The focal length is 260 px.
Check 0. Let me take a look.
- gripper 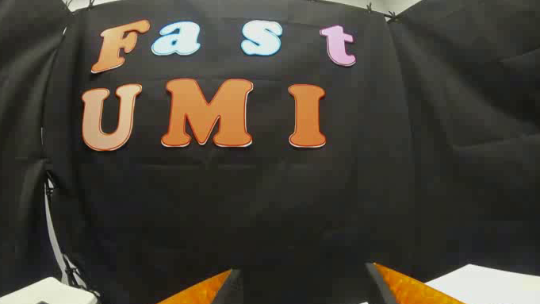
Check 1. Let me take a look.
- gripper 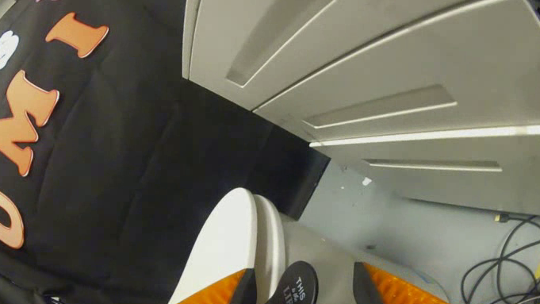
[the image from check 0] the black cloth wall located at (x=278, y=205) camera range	42.2 inches
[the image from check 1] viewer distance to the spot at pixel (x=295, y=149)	50.6 inches
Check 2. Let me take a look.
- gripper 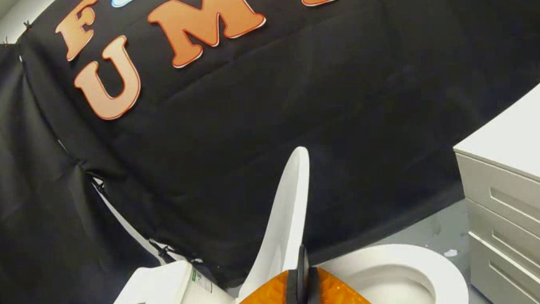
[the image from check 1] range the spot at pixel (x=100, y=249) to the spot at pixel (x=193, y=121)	33.7 inches
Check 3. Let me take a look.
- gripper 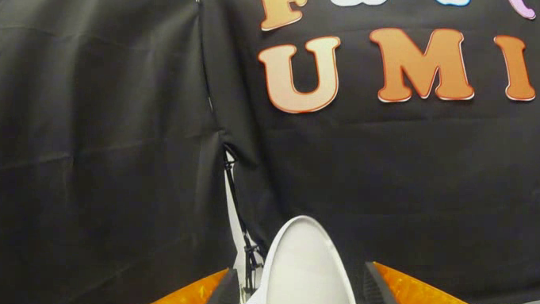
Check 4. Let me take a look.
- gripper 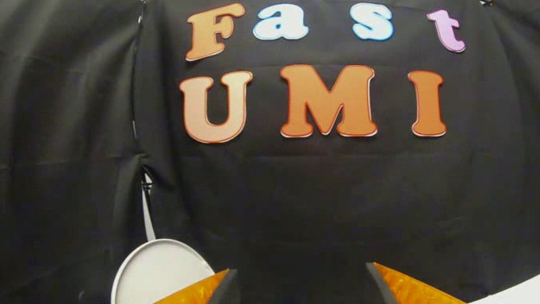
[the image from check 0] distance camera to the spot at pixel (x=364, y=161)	44.3 inches
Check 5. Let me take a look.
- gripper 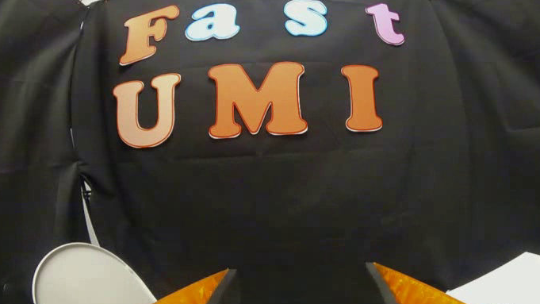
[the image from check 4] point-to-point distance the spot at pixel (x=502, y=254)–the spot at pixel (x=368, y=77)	49.6 inches
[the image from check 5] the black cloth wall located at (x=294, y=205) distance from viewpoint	39.5 inches
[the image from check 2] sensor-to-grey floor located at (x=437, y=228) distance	42.6 inches
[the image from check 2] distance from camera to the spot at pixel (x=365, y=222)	47.6 inches
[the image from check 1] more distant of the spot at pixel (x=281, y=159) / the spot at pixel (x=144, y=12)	the spot at pixel (x=281, y=159)
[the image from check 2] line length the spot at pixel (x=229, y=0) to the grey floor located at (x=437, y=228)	61.8 inches
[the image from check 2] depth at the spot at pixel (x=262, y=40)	34.4 inches
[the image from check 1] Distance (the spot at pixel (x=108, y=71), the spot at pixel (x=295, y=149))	38.8 inches
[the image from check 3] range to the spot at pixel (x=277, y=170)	43.2 inches
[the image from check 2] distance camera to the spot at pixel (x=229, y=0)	31.7 inches
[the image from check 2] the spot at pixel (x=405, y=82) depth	36.8 inches
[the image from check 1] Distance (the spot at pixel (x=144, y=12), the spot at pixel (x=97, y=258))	51.6 inches
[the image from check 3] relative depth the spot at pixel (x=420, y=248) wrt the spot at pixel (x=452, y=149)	5.2 inches
